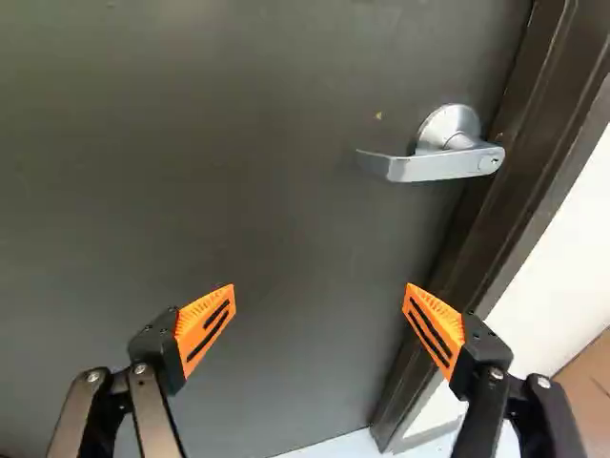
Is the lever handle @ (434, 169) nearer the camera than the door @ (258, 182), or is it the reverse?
Looks like the lever handle.
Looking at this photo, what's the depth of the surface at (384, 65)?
0.216 meters from the camera.
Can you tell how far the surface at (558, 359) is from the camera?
It's about 0.695 meters away.
